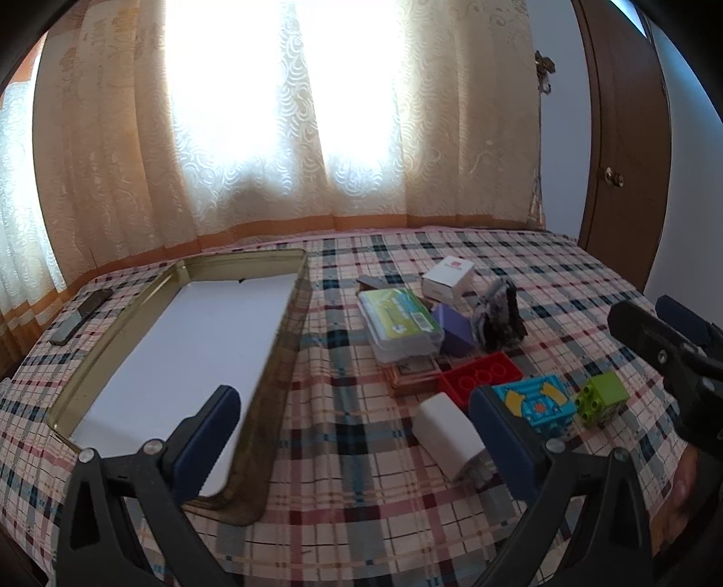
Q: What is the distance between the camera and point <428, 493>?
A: 13.7 cm, roughly.
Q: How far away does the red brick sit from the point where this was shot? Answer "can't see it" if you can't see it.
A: The camera is 19.0 cm from the red brick.
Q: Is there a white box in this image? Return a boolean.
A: true
